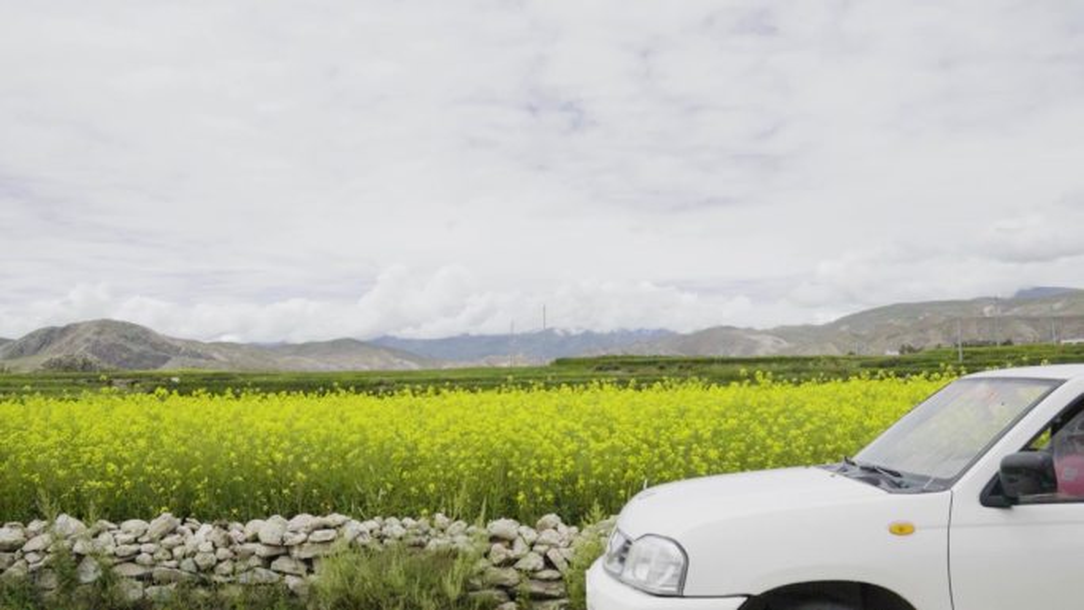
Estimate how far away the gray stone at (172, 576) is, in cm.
770.3
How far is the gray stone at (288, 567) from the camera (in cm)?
768.0
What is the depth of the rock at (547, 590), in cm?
734.0
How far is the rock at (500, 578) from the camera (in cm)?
731.6
